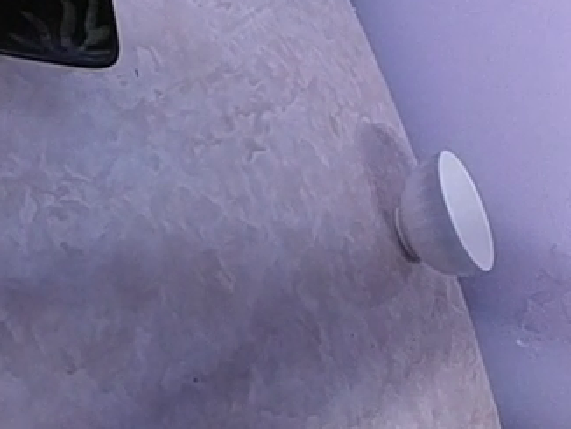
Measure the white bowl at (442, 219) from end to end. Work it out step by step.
Real size ≈ 10.2 cm
Edge pixels: (422, 165), (459, 275)
Size in the image = √((459 − 422)² + (275 − 165)²) = 116 px
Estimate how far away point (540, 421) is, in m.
0.68
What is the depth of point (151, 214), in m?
0.32
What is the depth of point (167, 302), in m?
0.31
